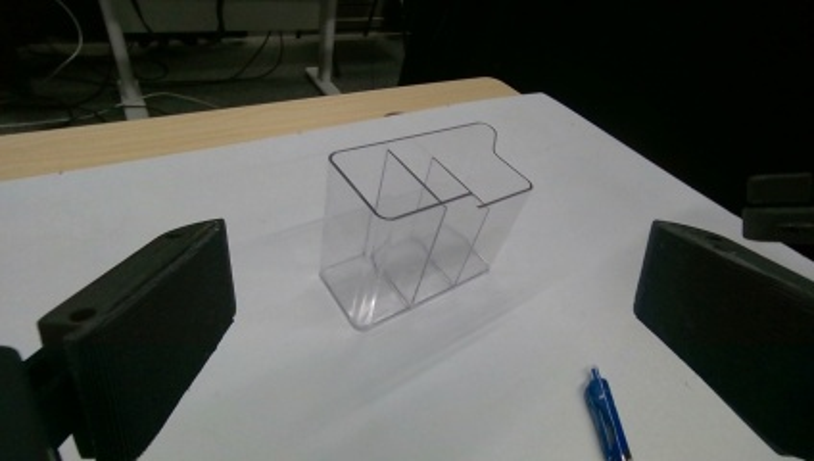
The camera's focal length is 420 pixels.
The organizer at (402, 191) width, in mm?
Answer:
145 mm
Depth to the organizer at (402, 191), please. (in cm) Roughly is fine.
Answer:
26 cm
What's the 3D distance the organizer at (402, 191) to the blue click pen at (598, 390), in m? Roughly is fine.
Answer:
0.18 m
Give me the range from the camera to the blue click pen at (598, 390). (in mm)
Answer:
265 mm
